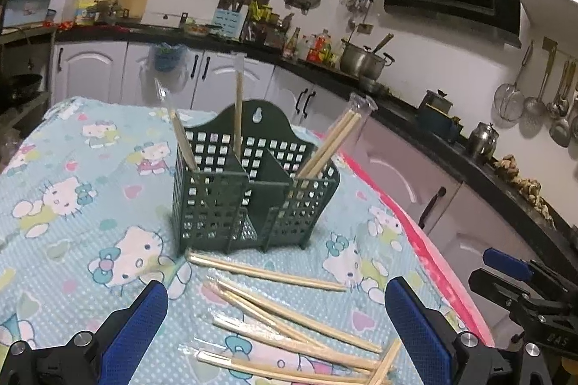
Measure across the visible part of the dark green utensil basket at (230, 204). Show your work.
Actual size ~ 17.3 cm
Opposite edges: (255, 100), (256, 247)
Apparent size = sqrt((256 - 255)**2 + (247 - 100)**2) = 147 px
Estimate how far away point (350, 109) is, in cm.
30.2
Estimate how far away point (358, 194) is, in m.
0.543
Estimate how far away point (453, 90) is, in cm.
94.6
